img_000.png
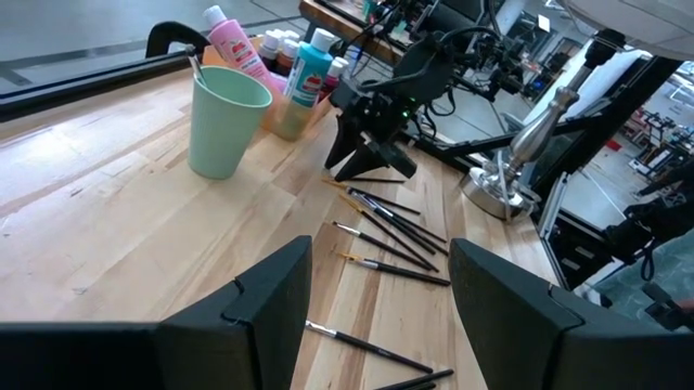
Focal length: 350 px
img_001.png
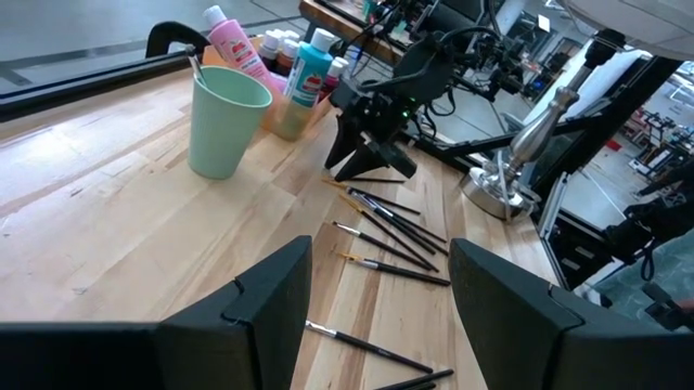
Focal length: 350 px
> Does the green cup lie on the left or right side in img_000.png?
left
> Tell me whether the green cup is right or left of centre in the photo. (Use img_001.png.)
left
